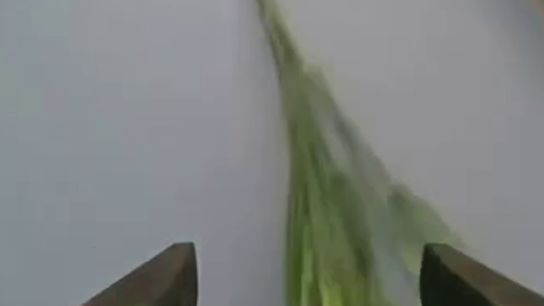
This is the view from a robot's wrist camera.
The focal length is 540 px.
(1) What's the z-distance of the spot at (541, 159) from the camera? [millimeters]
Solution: 186mm
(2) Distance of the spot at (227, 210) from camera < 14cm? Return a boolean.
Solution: false
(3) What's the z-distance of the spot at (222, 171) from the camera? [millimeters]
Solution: 208mm
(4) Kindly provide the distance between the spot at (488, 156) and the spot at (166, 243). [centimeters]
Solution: 12.1cm
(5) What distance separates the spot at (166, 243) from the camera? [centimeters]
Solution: 19.8cm
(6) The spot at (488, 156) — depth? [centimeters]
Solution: 19.0cm
